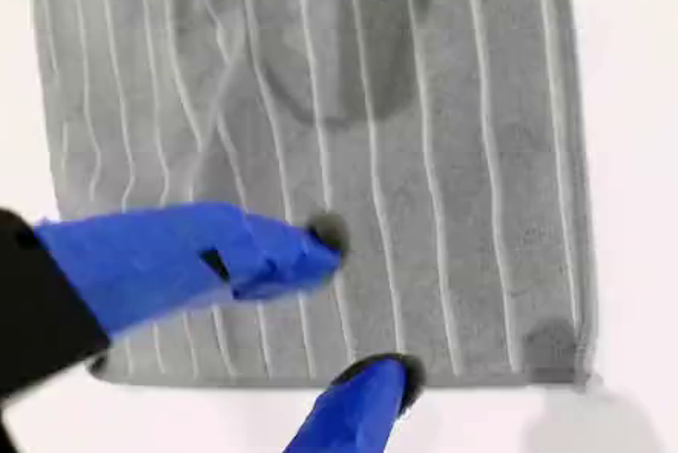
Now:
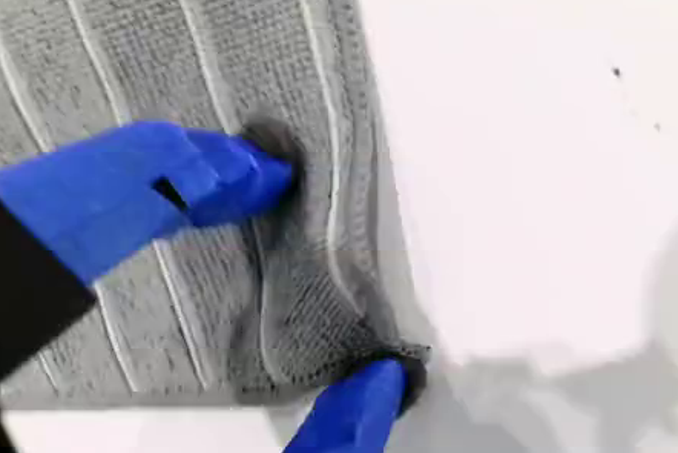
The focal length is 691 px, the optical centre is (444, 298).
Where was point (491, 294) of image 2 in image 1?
[651, 358]
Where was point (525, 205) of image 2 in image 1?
out of view
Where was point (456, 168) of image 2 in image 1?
[635, 279]
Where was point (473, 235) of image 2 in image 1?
[643, 320]
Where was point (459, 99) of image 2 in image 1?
[642, 239]
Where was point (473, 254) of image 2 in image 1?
[641, 332]
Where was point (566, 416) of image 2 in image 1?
out of view
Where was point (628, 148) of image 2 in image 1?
out of view
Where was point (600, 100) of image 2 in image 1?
out of view
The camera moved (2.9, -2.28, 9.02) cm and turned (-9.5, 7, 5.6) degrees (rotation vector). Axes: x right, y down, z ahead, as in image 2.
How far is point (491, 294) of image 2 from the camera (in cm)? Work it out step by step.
In image 1: (651, 358)
Lens distortion: small
Without the rotation = (651, 358) rotated by (9.5, -7, -5.6) degrees = (561, 227)
Shift in x = 561 - 491 = 70 px
Pixels from centre = 561 - 444 = 117 px
Depth = (focal length * move right - pixels from centre * move ahead) / shift = (691 * 2.9 - 117 * 9.02) / 70 = (2003.9 - 1055.34) / 70 = 948.56 / 70 = 13.6 cm
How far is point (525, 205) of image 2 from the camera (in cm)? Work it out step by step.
In image 1: out of view, so can't triangulate
Depth: about 13.0 cm
